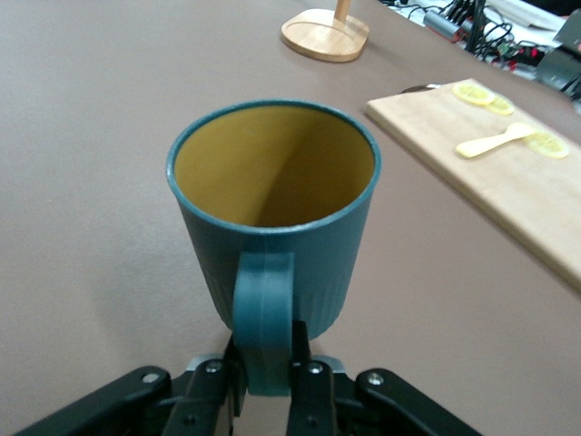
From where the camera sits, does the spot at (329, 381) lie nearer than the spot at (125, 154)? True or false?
true
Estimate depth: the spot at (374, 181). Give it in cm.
In this image, the depth of the spot at (374, 181) is roughly 12.7 cm.
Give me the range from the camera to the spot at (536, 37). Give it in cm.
The distance from the camera to the spot at (536, 37) is 89.3 cm.
